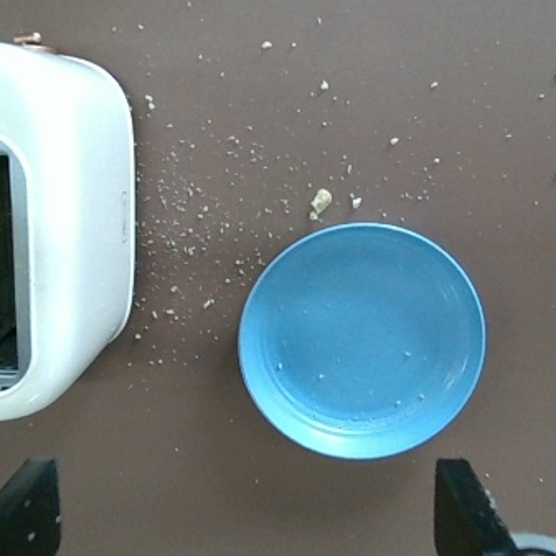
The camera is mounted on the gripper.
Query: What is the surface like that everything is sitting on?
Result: It is a plain brown surface scattered with pale crumbs.
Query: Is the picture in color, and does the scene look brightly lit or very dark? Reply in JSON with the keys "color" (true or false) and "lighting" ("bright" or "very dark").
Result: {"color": true, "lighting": "bright"}
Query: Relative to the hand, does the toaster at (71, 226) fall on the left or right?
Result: Left.
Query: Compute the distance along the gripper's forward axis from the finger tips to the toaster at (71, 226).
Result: 21.0 cm.
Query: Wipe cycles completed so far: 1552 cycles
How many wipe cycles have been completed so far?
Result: 1552 cycles
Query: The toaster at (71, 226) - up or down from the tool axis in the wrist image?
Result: Up.
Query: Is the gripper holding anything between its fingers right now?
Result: No, nothing
